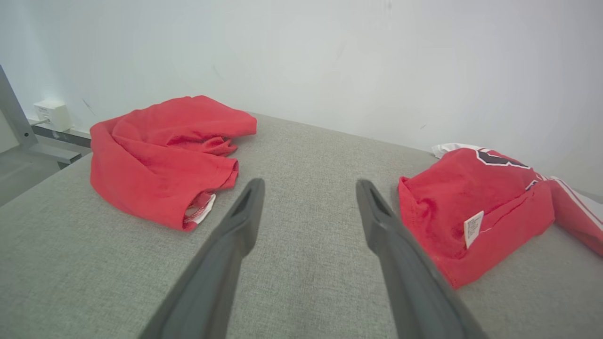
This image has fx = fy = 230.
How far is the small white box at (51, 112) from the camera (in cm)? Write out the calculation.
Actual size ≈ 10.2 cm
Edge pixels: (47, 100), (58, 131)
Size in the image = √((58 - 47)² + (131 - 100)²) = 33 px
Depth = focal length · actual size / size in the image = 230 · 10.2 / 33 = 71.1 cm
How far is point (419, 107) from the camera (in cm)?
58.2
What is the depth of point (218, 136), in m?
0.304
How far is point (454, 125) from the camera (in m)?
0.593
